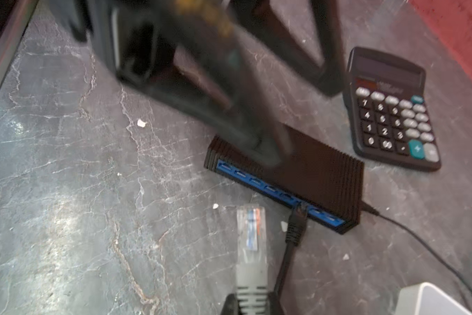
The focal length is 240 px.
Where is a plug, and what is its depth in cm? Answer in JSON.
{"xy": [251, 247], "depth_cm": 9.3}
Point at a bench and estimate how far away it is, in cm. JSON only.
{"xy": [61, 207], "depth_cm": 17.0}
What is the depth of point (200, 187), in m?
0.20
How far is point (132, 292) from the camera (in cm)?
15.6
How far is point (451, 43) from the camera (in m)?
0.53
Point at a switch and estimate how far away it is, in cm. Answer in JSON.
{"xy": [325, 178], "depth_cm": 21.2}
